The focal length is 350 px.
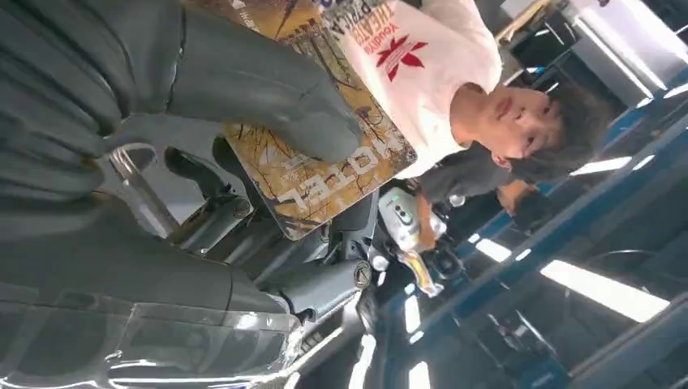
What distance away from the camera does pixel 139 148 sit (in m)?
1.930

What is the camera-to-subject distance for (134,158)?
197.1cm

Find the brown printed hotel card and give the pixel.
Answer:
(324, 182)

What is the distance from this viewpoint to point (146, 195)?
1.977 meters

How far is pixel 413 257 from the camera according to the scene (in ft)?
6.506
